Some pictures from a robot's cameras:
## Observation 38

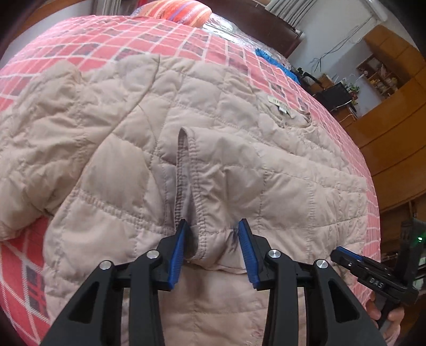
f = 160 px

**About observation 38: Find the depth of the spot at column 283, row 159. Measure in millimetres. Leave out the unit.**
152

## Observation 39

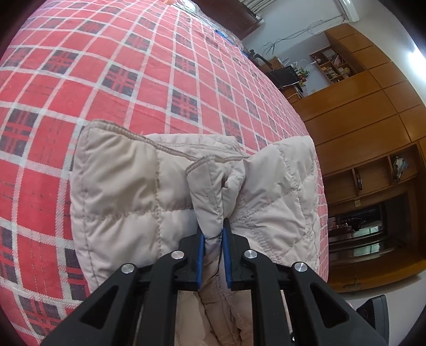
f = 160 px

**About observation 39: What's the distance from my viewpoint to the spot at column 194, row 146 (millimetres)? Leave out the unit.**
162

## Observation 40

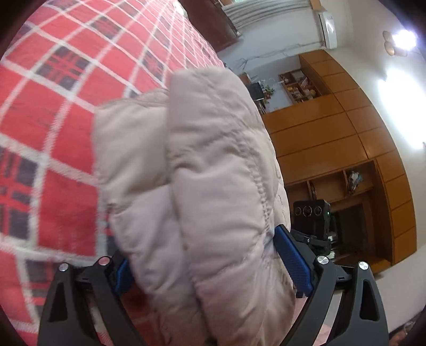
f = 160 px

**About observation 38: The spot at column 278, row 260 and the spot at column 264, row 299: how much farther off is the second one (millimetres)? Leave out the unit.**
39

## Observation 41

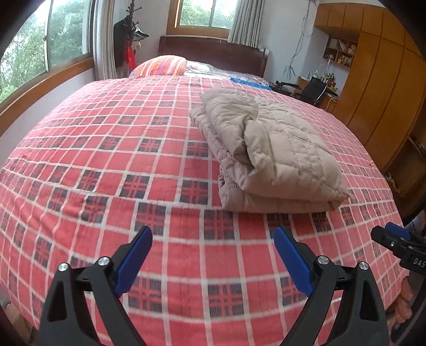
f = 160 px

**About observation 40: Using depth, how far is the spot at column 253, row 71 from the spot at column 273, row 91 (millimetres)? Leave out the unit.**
545

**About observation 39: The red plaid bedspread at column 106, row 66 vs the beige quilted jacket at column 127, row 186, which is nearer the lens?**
beige quilted jacket

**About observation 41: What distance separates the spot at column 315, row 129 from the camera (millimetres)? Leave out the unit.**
458

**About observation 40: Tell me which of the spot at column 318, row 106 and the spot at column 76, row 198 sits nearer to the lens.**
spot at column 76, row 198

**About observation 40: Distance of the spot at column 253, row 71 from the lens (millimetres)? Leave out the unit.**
2351

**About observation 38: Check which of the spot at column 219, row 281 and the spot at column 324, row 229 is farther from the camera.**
spot at column 324, row 229

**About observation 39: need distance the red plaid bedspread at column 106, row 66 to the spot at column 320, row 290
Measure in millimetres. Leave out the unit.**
250

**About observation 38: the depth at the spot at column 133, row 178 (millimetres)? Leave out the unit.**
103

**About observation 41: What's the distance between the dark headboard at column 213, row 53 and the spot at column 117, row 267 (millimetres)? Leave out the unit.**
2744

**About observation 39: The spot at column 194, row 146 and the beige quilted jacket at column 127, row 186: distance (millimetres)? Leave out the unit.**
92

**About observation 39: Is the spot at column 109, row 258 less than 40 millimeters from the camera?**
No.

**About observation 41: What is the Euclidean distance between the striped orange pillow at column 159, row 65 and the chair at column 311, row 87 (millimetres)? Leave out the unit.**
1962

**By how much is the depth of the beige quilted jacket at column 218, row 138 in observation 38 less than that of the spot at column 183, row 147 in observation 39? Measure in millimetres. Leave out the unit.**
36

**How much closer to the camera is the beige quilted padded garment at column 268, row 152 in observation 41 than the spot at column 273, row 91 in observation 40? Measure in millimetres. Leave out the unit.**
2411

